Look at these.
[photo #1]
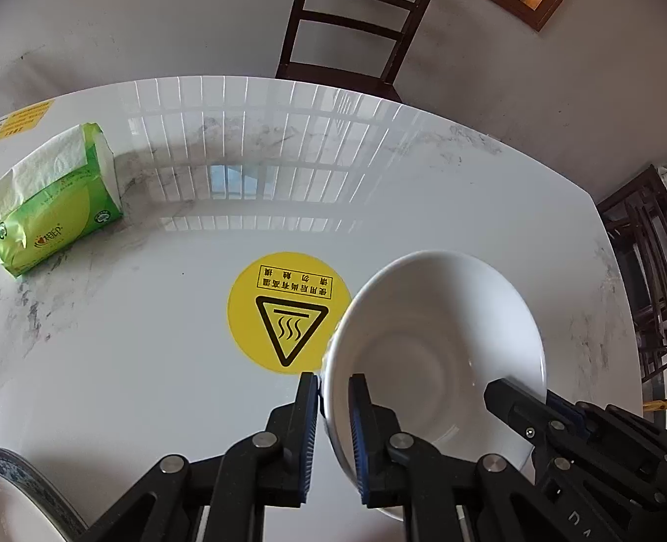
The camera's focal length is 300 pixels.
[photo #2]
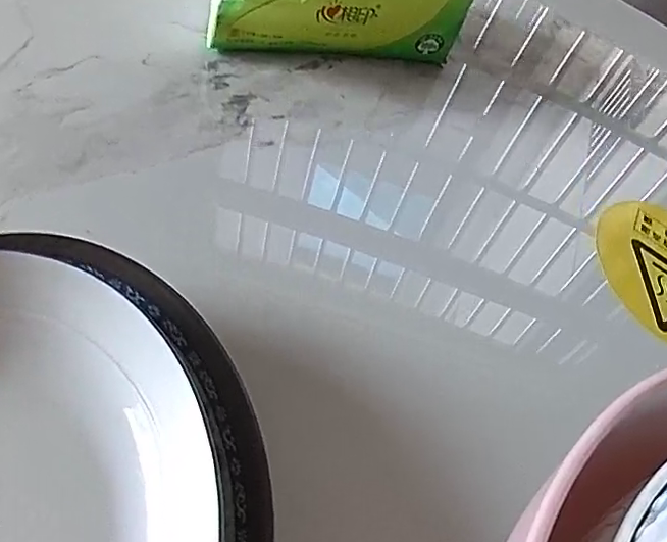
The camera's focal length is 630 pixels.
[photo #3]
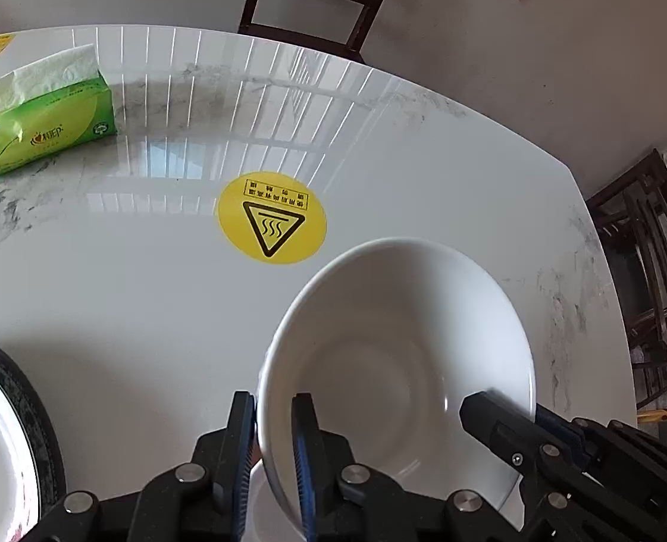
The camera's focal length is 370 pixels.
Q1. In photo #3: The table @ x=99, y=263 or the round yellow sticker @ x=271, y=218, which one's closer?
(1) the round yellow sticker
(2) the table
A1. (2) the table

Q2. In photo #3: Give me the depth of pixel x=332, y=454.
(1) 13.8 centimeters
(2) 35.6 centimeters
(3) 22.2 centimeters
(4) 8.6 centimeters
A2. (4) 8.6 centimeters

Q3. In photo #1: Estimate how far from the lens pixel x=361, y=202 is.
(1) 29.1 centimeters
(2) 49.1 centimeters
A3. (1) 29.1 centimeters

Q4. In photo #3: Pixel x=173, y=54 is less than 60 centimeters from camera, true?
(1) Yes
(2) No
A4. (1) Yes

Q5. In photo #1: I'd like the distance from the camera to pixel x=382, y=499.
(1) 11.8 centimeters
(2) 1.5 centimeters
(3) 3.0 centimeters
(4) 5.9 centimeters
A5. (4) 5.9 centimeters

